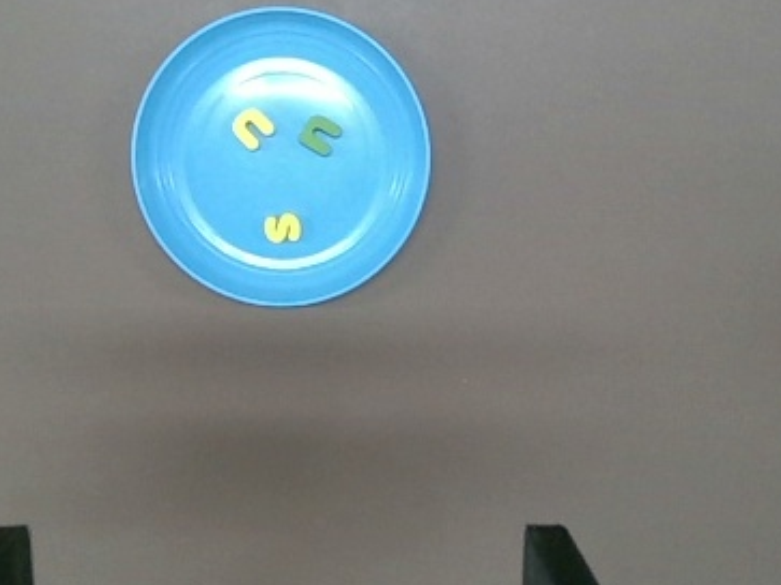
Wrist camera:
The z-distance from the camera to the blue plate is 22.3 in.
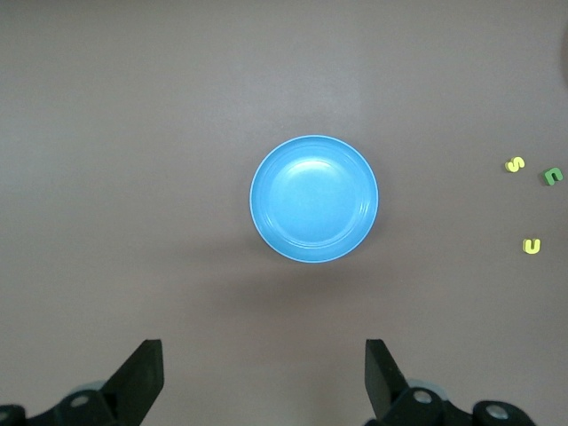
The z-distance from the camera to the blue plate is 21.4 in.
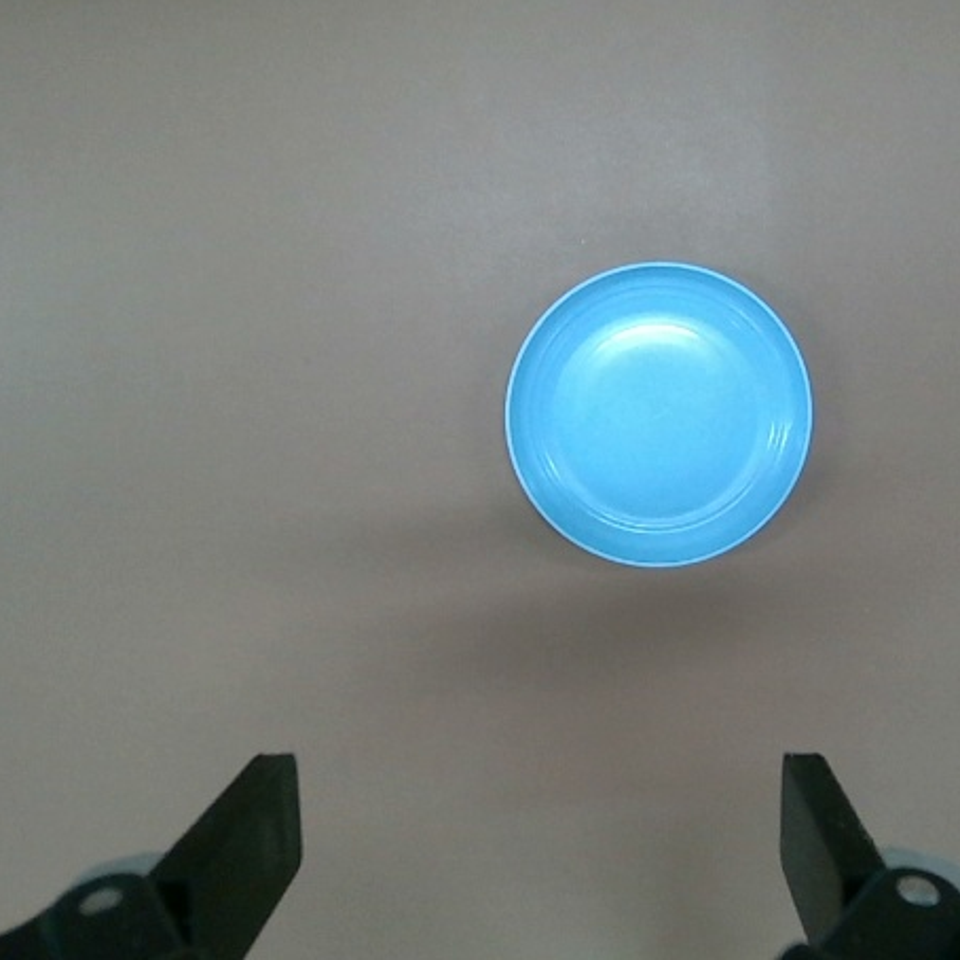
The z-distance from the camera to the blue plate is 21.4 in.
